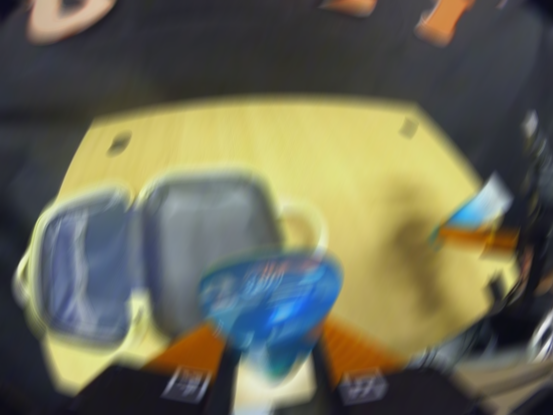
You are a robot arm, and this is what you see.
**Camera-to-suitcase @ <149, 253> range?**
In this image, the depth of the suitcase @ <149, 253> is roughly 12.8 inches.

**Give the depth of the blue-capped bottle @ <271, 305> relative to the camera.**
The camera sees the blue-capped bottle @ <271, 305> at a depth of 3.2 inches.

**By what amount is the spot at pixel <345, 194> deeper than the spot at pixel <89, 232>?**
The spot at pixel <345, 194> is farther from the camera than the spot at pixel <89, 232> by 5.1 inches.

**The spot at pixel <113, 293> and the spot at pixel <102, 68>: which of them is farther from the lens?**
Between the spot at pixel <102, 68> and the spot at pixel <113, 293>, the one that lies farther from the camera is the spot at pixel <102, 68>.

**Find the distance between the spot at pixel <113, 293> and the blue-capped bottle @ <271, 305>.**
A string stretched from the spot at pixel <113, 293> to the blue-capped bottle @ <271, 305> would measure 13.4 inches.

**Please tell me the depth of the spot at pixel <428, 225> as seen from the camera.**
The camera is separated from the spot at pixel <428, 225> by 17.2 inches.

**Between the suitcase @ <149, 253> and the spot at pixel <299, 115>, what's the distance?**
The distance from the suitcase @ <149, 253> to the spot at pixel <299, 115> is 20.8 inches.

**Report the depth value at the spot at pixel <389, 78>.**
Looking through the camera, the spot at pixel <389, 78> is about 23.1 inches away.

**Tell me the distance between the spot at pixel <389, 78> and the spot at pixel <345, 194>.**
Measured point to point, the spot at pixel <389, 78> and the spot at pixel <345, 194> are 19.2 inches apart.

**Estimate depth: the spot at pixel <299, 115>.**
The camera sees the spot at pixel <299, 115> at a depth of 24.2 inches.

